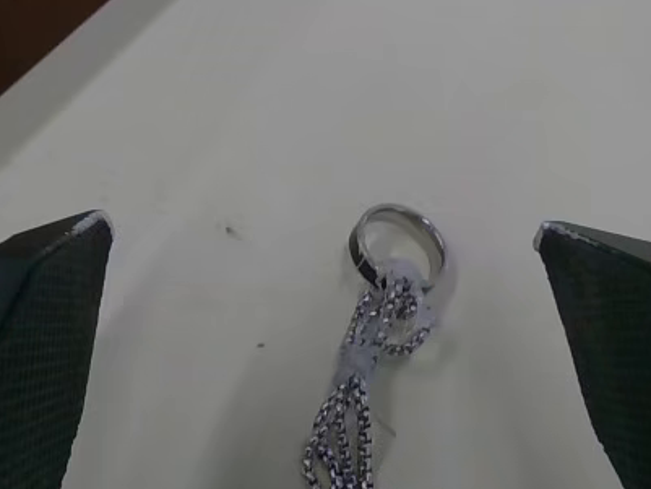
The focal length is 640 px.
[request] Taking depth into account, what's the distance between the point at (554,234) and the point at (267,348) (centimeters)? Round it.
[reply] ~6 centimeters
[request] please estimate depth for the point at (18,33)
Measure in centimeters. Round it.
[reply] It's about 18 centimeters away.
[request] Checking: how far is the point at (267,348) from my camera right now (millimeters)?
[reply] The camera is 136 millimeters from the point at (267,348).
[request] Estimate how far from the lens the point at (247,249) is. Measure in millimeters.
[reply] Its depth is about 151 millimeters.
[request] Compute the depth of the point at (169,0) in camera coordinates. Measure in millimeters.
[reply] About 217 millimeters from the camera.
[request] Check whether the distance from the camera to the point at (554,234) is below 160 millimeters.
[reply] Yes.
